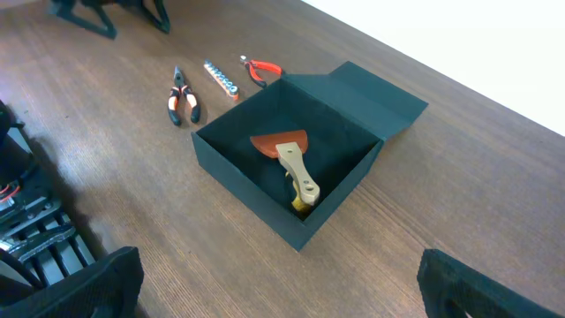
**Question:** What distance is the box at [264, 199] from the camera at?
**Answer:** 13.6 inches

**Question:** farther from camera: point [50, 66] than point [52, 239]? Return a boolean.
**Answer:** true

**Question:** Out of point [53, 147] and point [86, 85], which is closer in?
**Answer:** point [53, 147]

**Question:** Based on this photo, what's the distance between the box at [264, 199] and point [50, 66]?
**Answer:** 21.8 inches

